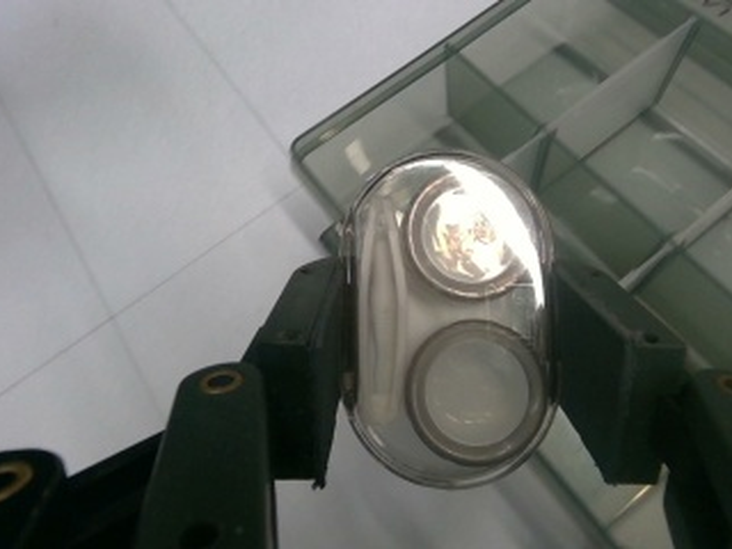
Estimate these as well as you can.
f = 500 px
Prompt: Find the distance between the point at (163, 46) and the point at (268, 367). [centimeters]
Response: 22.8

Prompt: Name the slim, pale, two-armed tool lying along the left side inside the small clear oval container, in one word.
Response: Tweezers

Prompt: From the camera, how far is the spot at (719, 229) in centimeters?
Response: 16.4

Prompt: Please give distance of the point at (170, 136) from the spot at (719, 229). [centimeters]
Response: 22.2

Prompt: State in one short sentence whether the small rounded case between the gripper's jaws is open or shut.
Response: The small rounded case is shut.

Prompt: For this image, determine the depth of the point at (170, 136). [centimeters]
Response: 22.4

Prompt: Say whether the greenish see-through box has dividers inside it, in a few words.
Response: Yes, it has dividers.

